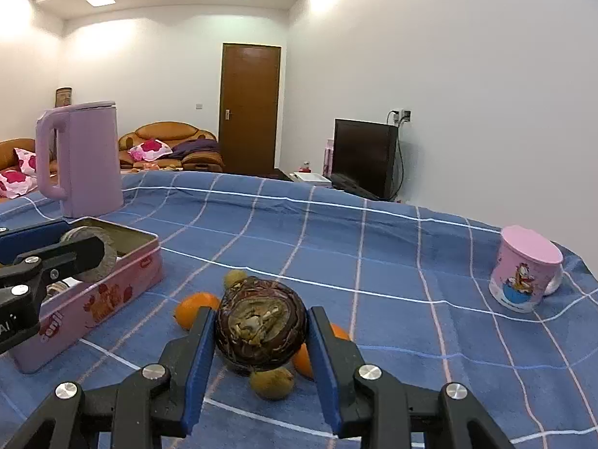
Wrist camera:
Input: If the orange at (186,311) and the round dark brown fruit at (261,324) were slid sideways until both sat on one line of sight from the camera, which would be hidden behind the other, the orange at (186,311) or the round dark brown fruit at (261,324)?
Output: The orange
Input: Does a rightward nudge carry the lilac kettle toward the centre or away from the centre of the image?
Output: Toward the centre
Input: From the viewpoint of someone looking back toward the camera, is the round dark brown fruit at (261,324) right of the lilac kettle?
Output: No
